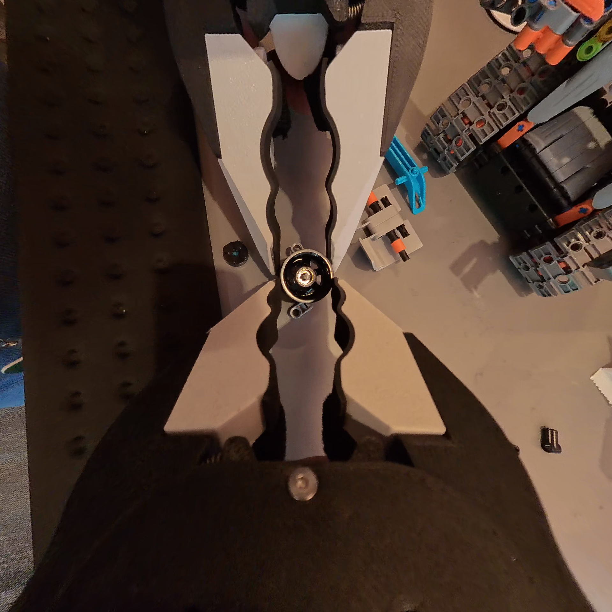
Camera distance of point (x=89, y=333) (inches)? 5.3 in
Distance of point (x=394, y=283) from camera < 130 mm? No
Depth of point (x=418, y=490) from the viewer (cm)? 4.9 cm
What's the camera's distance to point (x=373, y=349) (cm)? 8.6 cm
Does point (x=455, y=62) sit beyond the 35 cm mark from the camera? No
